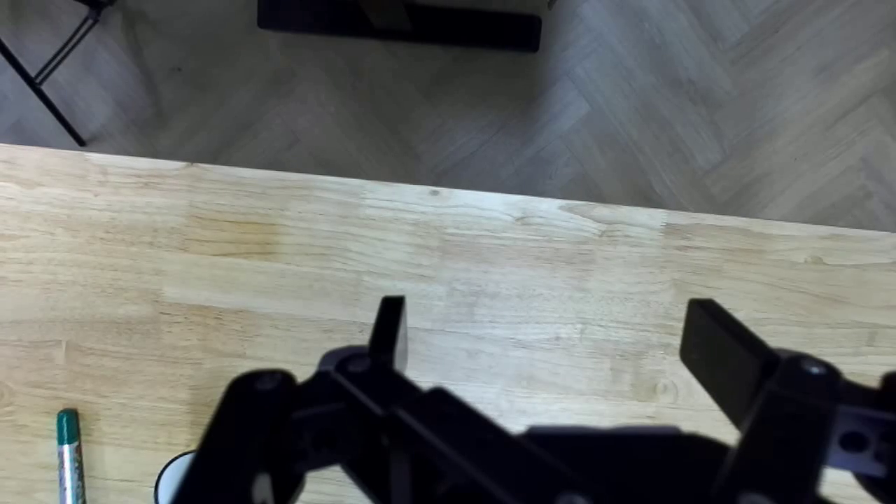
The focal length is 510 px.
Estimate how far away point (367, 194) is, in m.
0.488
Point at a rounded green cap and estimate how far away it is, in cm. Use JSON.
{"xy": [66, 417], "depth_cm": 51.8}
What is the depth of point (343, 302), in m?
0.504
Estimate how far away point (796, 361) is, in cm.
11.6
